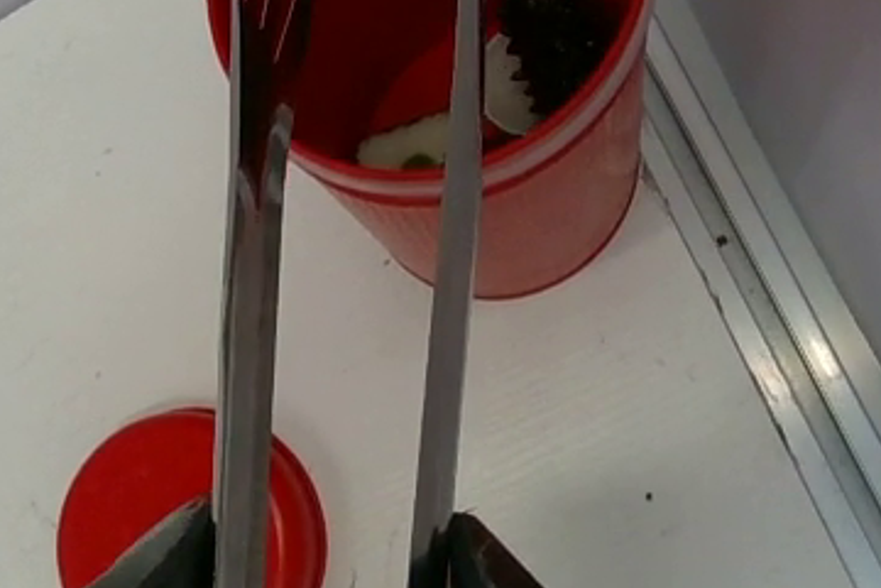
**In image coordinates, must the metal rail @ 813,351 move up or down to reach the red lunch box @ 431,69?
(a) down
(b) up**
b

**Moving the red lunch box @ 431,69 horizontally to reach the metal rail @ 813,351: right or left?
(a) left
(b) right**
b

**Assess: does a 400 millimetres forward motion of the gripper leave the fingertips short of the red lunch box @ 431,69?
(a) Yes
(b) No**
b

